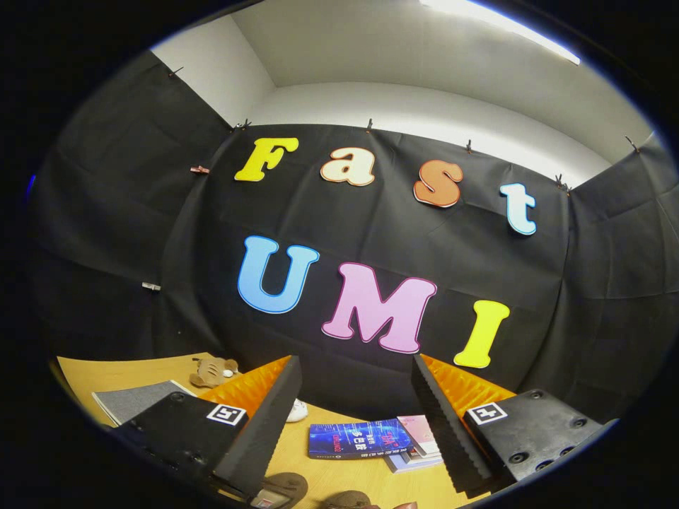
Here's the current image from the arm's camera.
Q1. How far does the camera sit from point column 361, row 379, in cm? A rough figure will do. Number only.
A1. 72

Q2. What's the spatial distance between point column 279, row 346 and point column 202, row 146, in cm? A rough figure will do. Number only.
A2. 138

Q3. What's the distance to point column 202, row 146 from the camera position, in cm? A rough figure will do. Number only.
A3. 113

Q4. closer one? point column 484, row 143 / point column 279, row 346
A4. point column 279, row 346

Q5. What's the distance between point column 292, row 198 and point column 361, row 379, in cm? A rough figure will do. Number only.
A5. 89

